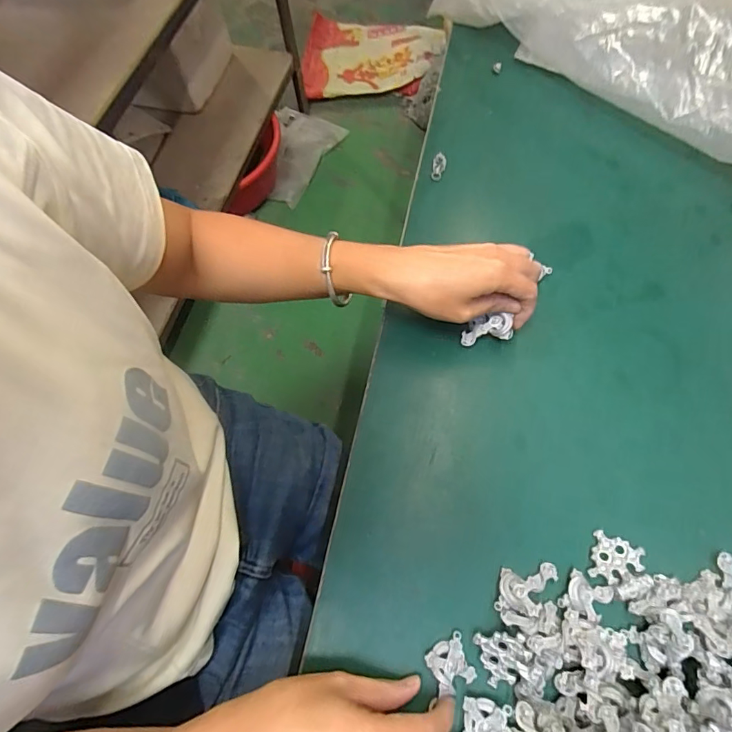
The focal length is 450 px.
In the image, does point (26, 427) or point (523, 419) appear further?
point (523, 419)

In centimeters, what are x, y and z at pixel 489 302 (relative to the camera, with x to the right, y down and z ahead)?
(9.7, -5.0, 35.6)

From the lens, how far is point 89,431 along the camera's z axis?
0.750 feet

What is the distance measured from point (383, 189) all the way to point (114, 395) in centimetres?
130.4

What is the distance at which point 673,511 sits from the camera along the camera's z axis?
1.112 feet

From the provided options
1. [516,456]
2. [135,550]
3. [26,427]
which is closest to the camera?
[26,427]

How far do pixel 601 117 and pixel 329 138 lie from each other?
46.92 inches

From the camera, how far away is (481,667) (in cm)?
29.8

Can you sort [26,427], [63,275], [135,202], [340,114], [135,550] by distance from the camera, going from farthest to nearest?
[340,114] > [135,202] > [135,550] > [63,275] > [26,427]

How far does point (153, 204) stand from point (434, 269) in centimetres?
21.3

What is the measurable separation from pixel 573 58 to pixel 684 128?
0.14 m

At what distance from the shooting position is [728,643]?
0.949ft

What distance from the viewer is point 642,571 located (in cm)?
31.4

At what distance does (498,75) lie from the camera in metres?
0.53

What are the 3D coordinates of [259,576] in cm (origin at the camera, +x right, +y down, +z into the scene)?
(-9.6, 19.0, 41.0)

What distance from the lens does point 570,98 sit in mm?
508

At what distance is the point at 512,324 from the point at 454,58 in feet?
1.25

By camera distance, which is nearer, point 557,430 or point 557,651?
point 557,651

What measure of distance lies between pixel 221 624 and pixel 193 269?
1.027 feet

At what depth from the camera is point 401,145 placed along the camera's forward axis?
1.52m

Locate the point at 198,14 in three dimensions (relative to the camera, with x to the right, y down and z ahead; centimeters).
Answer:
(-45.8, -96.4, 124.3)

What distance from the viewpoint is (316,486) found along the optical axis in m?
0.47

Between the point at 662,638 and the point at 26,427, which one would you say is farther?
the point at 662,638
